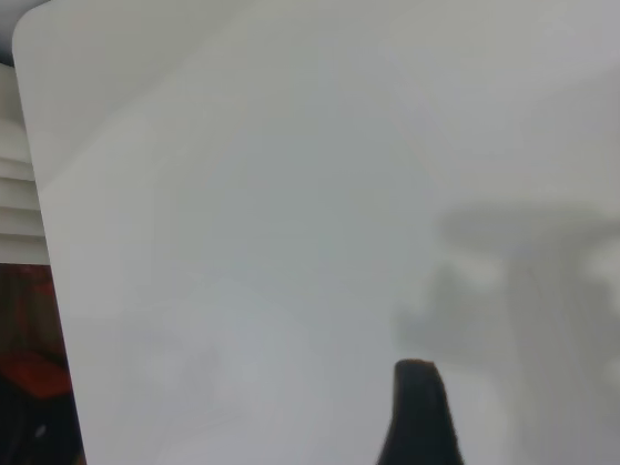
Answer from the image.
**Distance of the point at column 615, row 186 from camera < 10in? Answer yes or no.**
No.

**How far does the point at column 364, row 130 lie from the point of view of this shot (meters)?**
Maybe 0.513m.

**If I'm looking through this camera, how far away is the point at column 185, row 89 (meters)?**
Close to 0.569m.

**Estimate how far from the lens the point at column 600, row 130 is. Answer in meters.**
It's 0.456m away.

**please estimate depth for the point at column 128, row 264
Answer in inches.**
It's about 22.8in away.

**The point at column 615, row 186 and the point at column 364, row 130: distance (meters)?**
The distance is about 0.179m.

